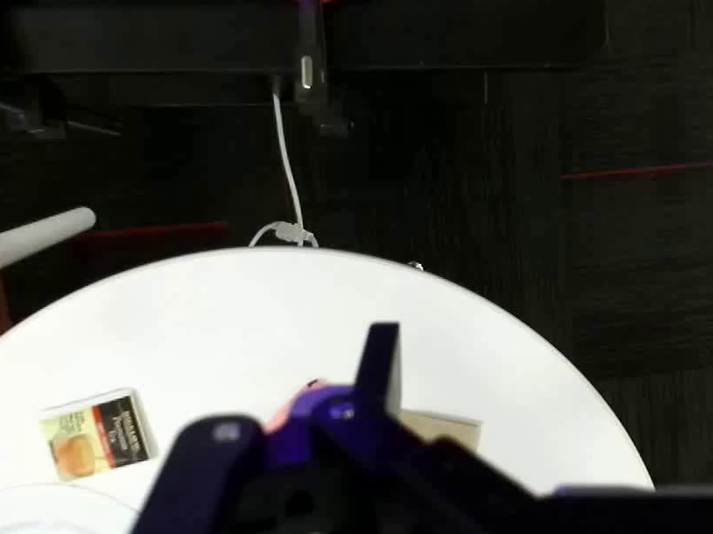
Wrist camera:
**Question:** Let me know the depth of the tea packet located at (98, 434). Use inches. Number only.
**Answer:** 17.2

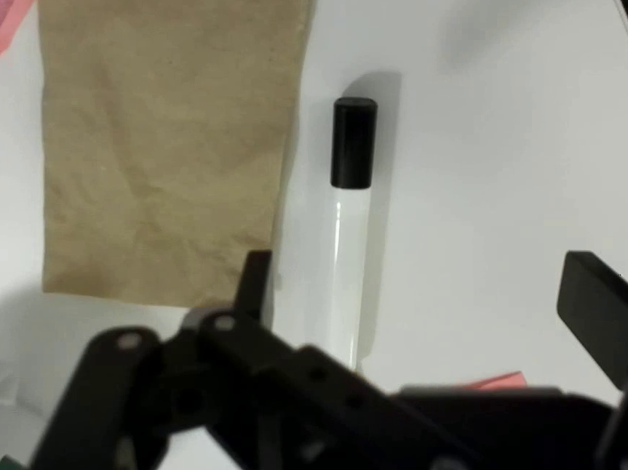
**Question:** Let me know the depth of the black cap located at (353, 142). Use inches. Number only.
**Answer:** 8.4

